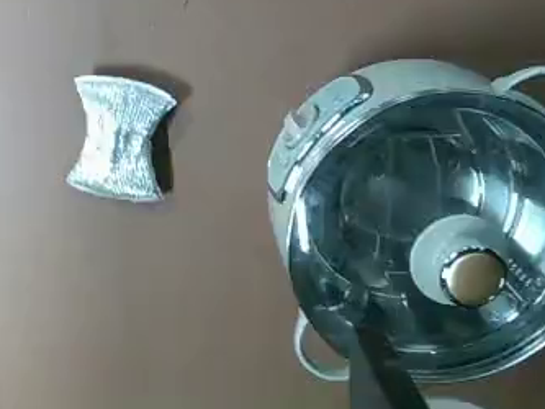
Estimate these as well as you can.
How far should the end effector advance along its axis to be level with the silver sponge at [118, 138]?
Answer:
About 42.9 centimetres
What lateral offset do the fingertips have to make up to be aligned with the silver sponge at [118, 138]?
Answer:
7.1 centimetres left
